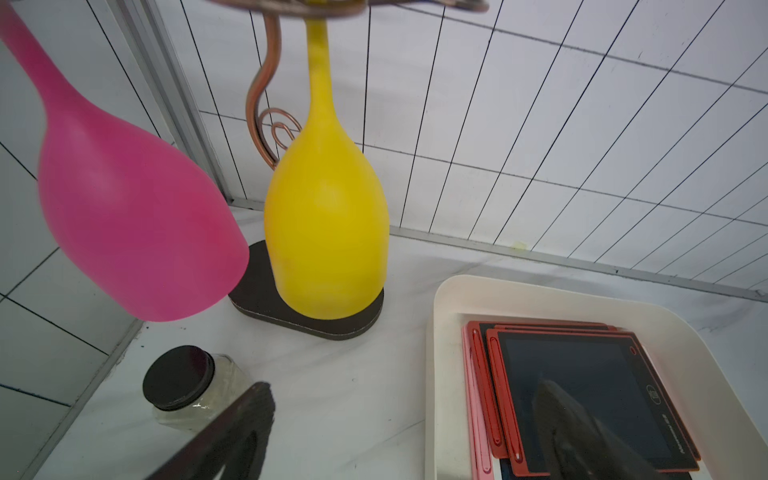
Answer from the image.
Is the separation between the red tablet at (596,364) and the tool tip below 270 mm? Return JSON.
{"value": false}

